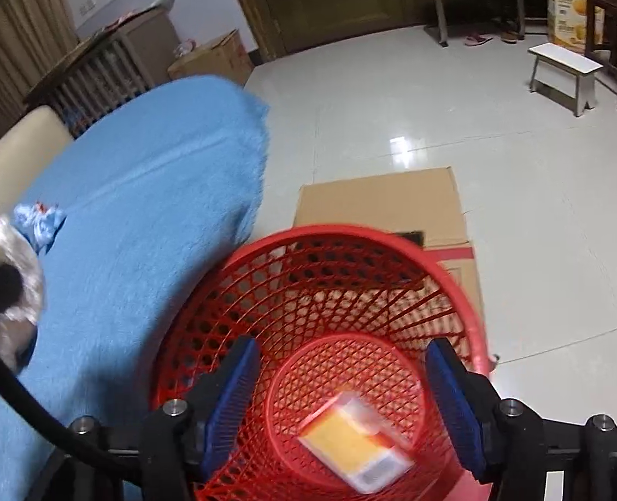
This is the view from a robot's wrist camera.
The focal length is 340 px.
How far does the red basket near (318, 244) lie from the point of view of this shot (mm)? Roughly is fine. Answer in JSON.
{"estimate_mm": 279}

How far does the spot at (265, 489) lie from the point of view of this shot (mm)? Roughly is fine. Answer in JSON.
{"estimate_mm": 218}

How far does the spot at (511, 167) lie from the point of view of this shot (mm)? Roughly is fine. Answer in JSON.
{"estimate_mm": 966}

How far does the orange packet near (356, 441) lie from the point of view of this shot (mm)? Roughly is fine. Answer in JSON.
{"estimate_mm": 236}

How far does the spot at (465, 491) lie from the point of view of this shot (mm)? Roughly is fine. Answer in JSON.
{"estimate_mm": 202}

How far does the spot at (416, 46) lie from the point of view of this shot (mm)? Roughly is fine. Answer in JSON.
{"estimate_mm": 1783}

